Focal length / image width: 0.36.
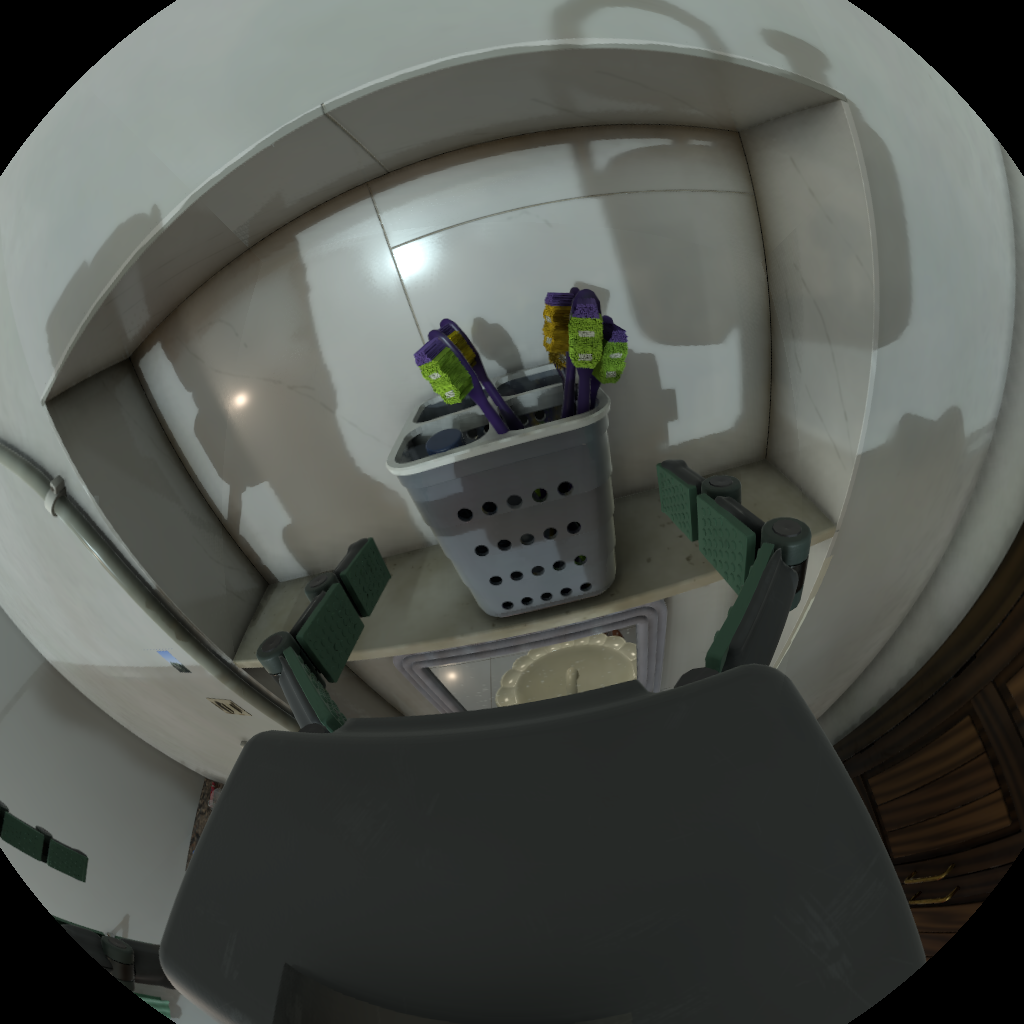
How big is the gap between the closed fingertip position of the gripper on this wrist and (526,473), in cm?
2.5

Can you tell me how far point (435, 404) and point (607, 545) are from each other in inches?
6.07

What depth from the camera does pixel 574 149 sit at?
0.157 m

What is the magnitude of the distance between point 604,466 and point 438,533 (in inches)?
3.76

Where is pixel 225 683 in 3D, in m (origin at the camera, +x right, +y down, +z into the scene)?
(-0.296, 0.177, 0.271)

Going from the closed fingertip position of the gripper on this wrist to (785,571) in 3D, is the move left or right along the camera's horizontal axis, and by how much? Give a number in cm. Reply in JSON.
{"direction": "right", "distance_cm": 7.2}

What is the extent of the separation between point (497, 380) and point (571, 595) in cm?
15.3

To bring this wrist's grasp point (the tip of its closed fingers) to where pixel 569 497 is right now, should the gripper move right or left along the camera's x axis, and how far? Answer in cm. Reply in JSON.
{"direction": "right", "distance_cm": 2.8}

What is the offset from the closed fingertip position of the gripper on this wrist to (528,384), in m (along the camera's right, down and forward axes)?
(0.010, -0.096, 0.082)

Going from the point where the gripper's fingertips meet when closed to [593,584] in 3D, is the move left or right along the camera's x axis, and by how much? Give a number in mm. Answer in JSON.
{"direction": "right", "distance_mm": 51}

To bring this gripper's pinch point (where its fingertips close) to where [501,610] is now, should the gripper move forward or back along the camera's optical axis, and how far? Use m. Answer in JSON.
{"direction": "forward", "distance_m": 0.070}

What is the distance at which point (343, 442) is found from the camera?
10.80 inches

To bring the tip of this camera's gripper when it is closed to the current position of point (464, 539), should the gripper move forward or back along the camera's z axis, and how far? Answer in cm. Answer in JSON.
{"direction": "forward", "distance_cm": 2.8}

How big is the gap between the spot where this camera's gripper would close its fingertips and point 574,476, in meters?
0.038

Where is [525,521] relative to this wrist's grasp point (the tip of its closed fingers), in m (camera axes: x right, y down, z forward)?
(0.006, -0.001, 0.024)

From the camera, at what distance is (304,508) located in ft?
1.011

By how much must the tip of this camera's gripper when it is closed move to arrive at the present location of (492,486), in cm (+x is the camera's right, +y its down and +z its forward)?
(-1.1, -1.8, 0.8)

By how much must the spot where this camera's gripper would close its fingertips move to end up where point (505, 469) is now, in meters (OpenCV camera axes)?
(-0.004, -0.026, 0.003)

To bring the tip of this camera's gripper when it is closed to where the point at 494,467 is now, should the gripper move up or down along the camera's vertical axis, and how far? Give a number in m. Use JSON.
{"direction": "up", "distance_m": 0.026}

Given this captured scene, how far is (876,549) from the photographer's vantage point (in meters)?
0.242
